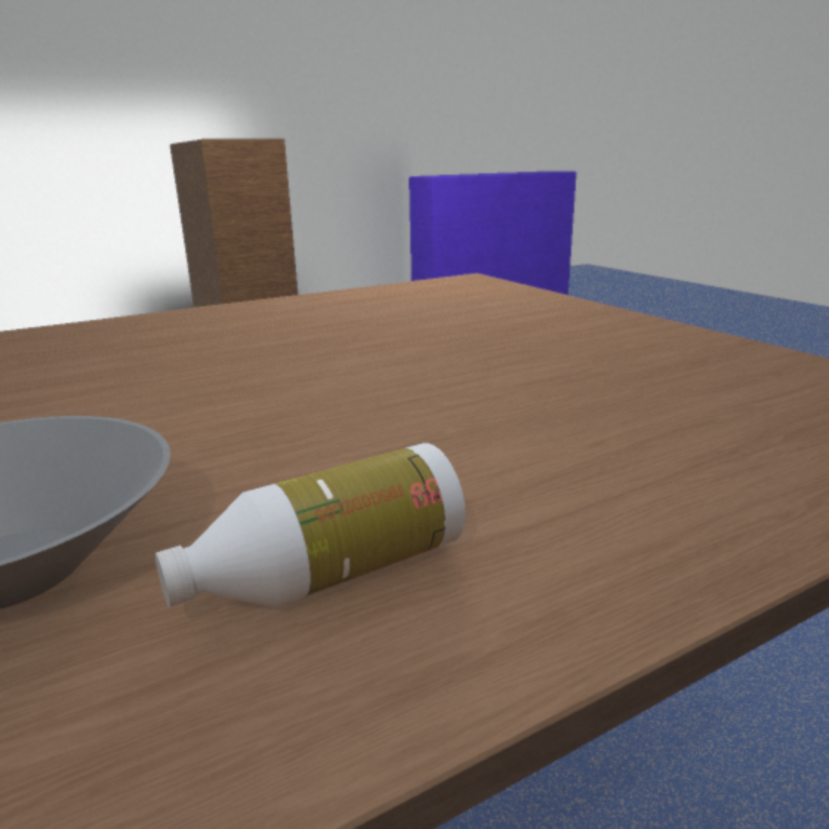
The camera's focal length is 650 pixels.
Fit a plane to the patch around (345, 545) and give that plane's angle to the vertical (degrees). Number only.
11
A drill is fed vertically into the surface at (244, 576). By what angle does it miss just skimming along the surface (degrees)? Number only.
4
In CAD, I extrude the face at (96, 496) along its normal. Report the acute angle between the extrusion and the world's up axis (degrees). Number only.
44
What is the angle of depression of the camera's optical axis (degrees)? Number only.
22
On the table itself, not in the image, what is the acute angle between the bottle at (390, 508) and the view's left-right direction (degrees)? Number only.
31
